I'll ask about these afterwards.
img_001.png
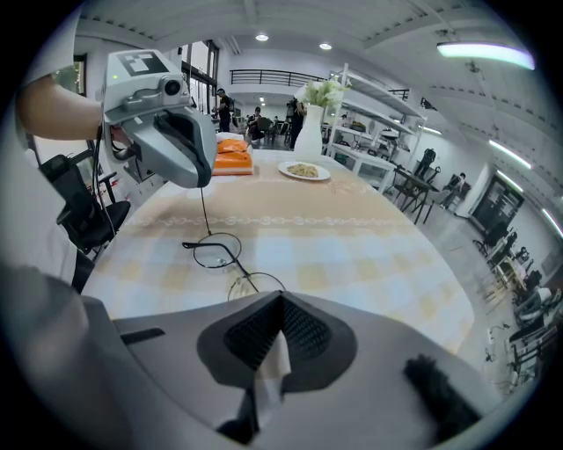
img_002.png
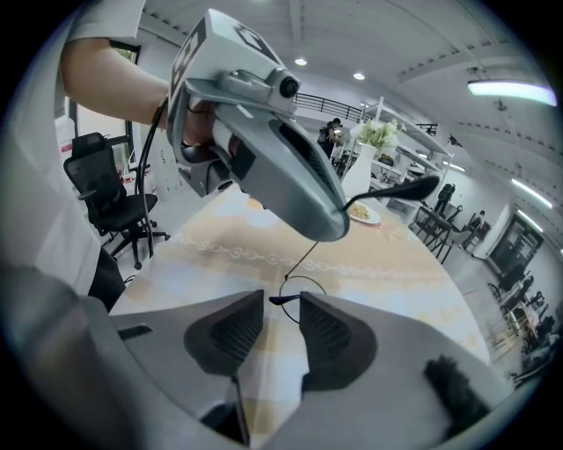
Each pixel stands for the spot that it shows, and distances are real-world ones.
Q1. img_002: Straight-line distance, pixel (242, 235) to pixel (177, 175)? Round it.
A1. Roughly 2.34 m.

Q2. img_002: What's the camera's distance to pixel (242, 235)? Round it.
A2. Roughly 0.21 m.

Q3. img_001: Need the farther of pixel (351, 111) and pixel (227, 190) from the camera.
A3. Pixel (351, 111).

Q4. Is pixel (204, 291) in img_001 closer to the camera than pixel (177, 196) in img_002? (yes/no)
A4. Yes.

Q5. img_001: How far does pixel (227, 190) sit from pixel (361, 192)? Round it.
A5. Roughly 0.33 m.

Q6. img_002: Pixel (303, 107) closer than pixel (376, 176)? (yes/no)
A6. No.

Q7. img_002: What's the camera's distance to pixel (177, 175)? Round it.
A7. Roughly 1.67 m.

